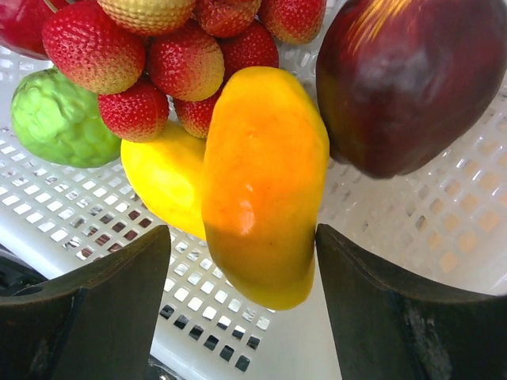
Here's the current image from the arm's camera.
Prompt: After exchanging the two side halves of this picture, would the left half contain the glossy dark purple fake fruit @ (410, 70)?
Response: yes

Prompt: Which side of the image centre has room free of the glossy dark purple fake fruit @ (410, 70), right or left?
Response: left

